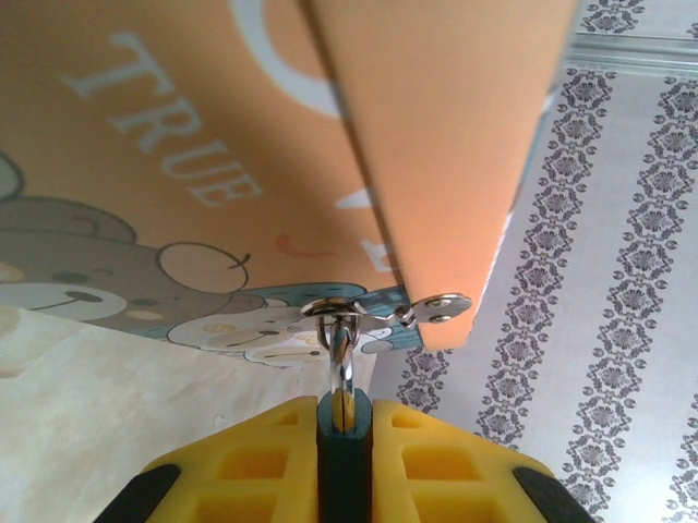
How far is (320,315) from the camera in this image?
0.09 m

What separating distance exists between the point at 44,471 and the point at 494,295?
25.24 inches

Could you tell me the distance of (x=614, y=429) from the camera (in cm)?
62.4

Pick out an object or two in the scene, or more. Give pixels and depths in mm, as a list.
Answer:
- orange picture box (436,131): 41 mm

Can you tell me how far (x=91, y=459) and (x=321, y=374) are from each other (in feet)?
0.86

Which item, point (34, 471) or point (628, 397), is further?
point (628, 397)

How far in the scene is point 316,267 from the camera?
0.229ft

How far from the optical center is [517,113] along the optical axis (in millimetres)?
39

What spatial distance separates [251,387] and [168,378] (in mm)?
89

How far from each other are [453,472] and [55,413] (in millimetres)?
134

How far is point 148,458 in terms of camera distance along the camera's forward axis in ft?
0.64

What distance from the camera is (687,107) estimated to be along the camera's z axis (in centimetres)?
62.0

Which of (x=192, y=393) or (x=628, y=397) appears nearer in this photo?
(x=192, y=393)

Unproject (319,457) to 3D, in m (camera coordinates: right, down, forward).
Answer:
(-0.004, 0.033, 0.074)

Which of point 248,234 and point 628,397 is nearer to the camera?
point 248,234

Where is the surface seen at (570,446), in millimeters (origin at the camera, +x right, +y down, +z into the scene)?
(345, 273, 639)

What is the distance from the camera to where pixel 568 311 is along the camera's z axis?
652 millimetres

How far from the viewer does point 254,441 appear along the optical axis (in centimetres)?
7.2
